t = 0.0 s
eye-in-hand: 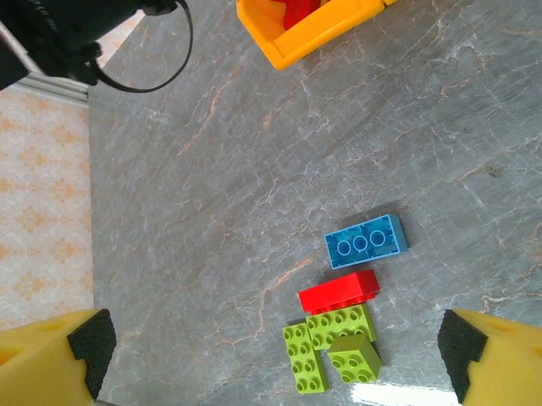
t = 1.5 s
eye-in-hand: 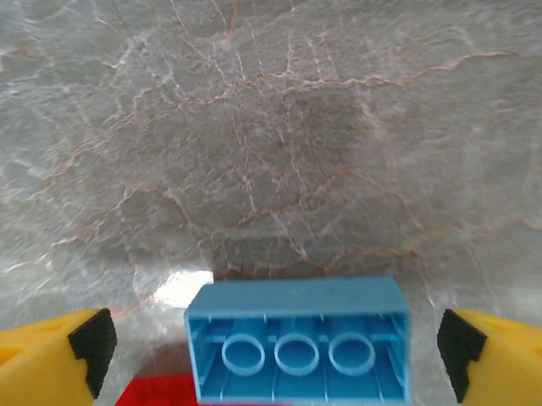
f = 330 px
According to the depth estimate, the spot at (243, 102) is 10.3 centimetres from the camera.
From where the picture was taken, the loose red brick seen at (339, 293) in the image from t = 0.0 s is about 27.8 centimetres away.
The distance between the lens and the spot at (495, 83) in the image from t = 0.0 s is 24.0 centimetres.
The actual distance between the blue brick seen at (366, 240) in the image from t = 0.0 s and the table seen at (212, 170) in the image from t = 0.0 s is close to 25.3 centimetres.
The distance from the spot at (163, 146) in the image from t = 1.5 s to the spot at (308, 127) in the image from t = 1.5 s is 4.8 centimetres.
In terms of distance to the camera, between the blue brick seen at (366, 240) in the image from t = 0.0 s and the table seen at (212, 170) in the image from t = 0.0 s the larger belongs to the table.
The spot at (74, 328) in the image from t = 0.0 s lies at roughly 7.7 centimetres from the camera.
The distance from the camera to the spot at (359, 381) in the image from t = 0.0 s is 26.8 centimetres.
